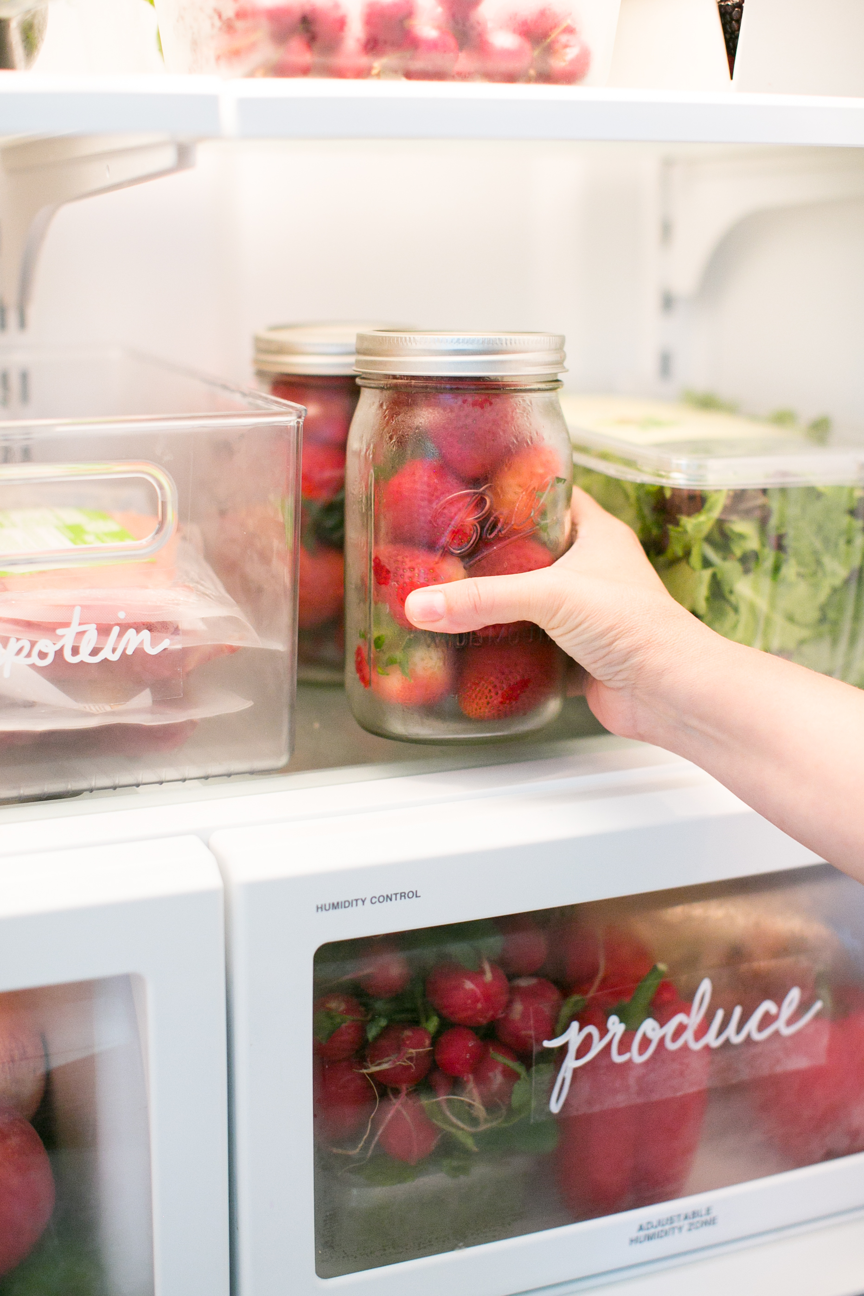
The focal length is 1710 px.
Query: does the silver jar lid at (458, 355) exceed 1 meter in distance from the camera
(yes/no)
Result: No
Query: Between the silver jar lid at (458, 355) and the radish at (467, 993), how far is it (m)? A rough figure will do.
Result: 0.27
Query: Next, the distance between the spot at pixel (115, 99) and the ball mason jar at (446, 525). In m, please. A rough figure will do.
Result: 0.22
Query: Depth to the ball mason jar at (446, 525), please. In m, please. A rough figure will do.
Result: 0.73
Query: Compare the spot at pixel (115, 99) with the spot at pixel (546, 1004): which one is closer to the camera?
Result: spot at pixel (115, 99)
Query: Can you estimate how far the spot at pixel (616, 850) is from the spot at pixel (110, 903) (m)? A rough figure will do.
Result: 0.21
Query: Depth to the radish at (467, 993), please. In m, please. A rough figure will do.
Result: 0.72
